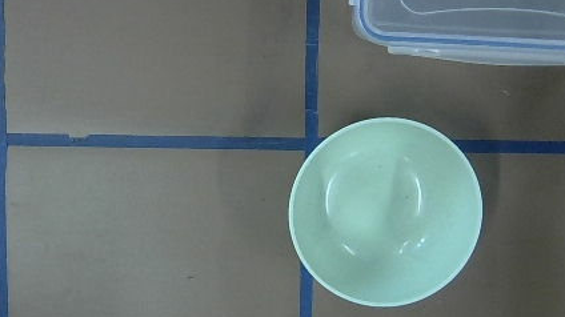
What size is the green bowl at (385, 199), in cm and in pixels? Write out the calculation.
Physical span ~ 13.2 cm
Edge pixels: (289, 211), (481, 211)
Span in pixels = 481 - 289 = 192 px
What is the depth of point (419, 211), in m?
0.471
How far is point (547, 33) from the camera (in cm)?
40.0
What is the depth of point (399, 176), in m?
0.473
